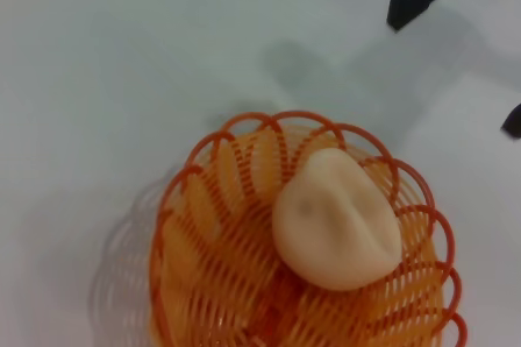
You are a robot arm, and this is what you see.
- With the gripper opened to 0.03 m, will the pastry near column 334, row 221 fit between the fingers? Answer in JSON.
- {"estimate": false}
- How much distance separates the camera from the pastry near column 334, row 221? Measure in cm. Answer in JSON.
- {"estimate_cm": 32.2}
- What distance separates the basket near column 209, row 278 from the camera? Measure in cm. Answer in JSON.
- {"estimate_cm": 32.4}
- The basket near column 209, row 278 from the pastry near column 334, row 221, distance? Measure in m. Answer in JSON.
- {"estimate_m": 0.062}
